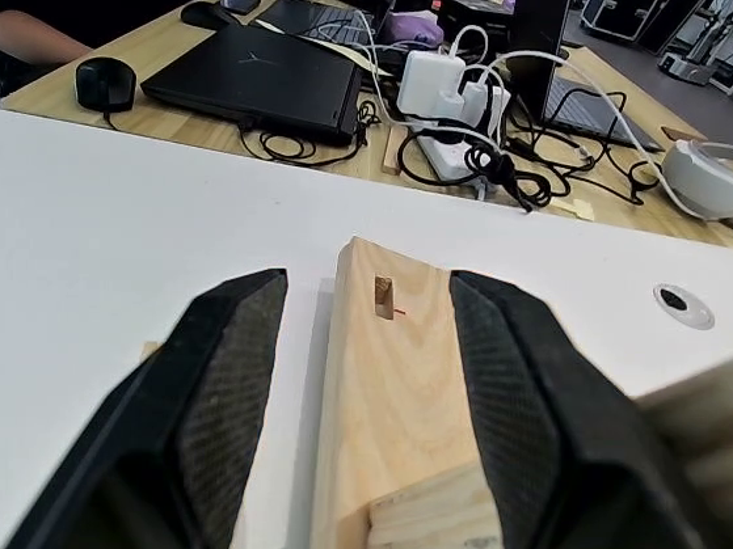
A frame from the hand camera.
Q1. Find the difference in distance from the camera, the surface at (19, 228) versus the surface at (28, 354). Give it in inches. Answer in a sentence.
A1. I'd say 2.4 inches.

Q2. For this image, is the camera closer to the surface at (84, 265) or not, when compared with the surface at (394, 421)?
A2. no

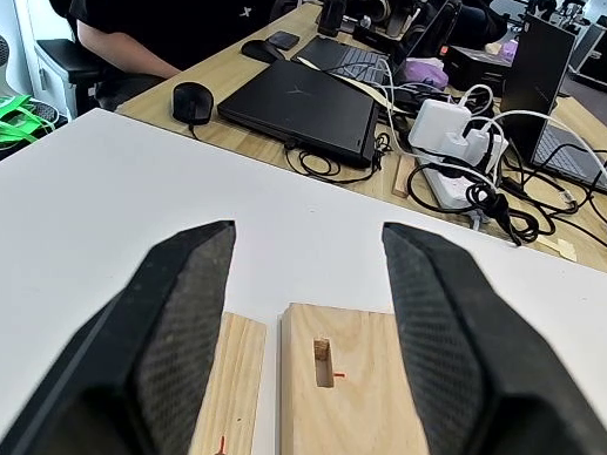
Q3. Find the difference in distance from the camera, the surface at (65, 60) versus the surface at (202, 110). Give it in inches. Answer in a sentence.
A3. I'd say 12.7 inches.

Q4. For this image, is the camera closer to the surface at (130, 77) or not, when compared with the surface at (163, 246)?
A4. no

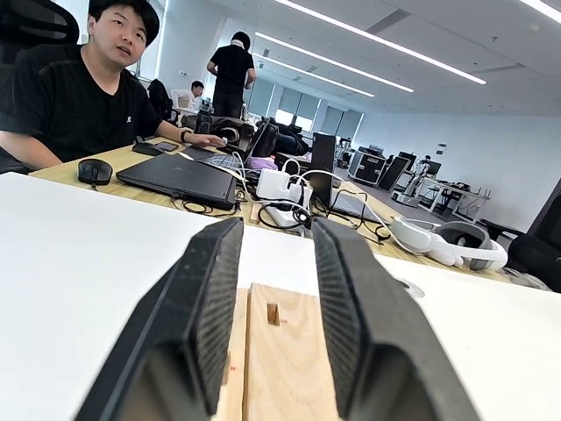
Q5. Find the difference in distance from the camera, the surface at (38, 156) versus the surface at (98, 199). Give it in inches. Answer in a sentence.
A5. I'd say 13.1 inches.

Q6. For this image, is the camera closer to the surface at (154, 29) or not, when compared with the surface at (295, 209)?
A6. no

